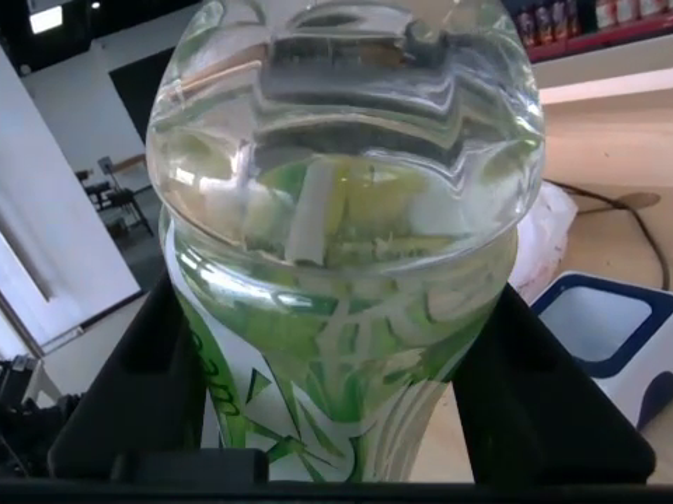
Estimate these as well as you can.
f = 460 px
Along the viewing direction, how far away is the spot at (564, 112)? Report lengths in centimeters. Reply in plain English.
Answer:
Around 67.1 centimetres.
What's farther from the viewpoint: the spot at (115, 429) or the spot at (548, 346)? Reply in plain English.
Answer:
It would be the spot at (548, 346).
Okay, the spot at (617, 63) versus the spot at (90, 415): which one's closer to the camera? Reply in plain English.
Answer:
The spot at (90, 415), I think.
is the camera less than 94 centimetres away from the spot at (554, 125)
Answer:
Yes
Tell me how far into the scene the spot at (659, 340) sits, measured from the camera. Report lengths in centimeters. Reply in plain English.
Answer:
32.8 centimetres.
Based on this photo, what's the distance between the spot at (564, 112) and the spot at (548, 346)? Report lengths in centimeters. Reply in plain English.
Answer:
Around 67.8 centimetres.
